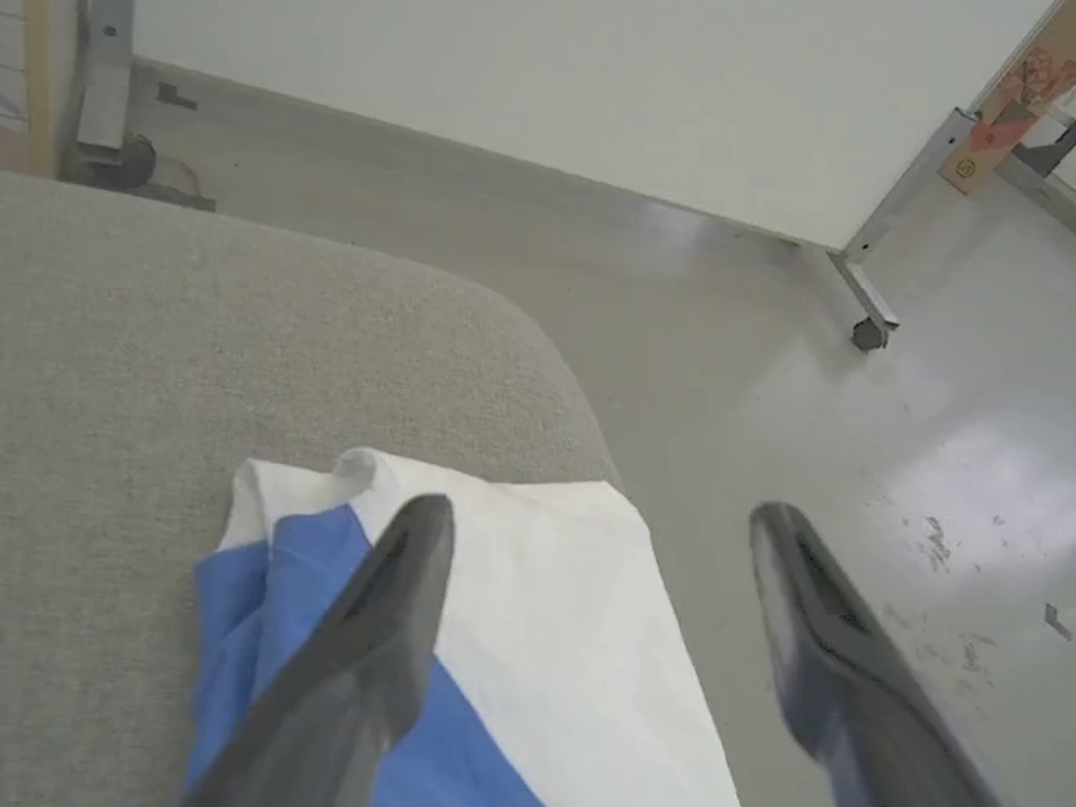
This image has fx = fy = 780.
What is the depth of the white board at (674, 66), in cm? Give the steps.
Actual size ≈ 115.0 cm
Edges: (172, 66), (999, 66)
Size in the image = 999 - 172 = 827 px
Distance from the camera = focal length · actual size / size in the image = 780 · 115.0 / 827 = 108.5 cm
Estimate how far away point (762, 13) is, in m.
1.016
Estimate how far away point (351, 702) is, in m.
0.079
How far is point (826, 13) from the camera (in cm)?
103.6
